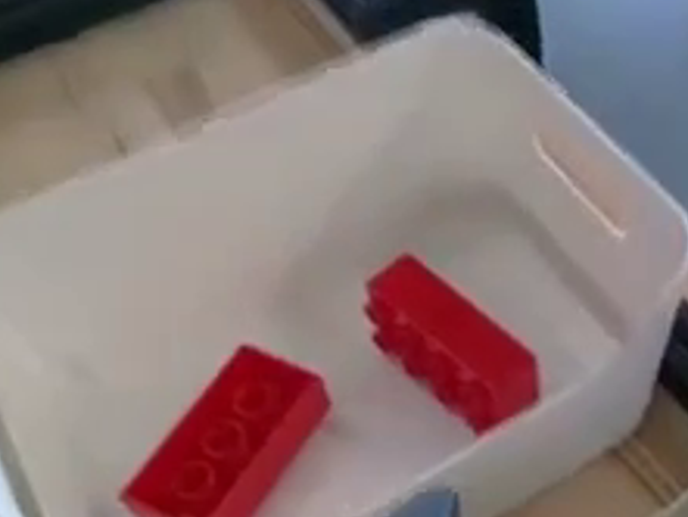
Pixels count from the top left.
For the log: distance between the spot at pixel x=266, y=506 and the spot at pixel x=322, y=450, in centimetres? 2.6 centimetres.
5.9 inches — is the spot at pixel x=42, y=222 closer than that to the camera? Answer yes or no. No.
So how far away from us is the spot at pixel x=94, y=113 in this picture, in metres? 0.490 metres.
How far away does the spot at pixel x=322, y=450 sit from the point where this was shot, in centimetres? 34.1 centimetres.
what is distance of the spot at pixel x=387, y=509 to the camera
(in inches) 10.5 inches.
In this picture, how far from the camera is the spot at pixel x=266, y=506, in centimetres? 33.1 centimetres.
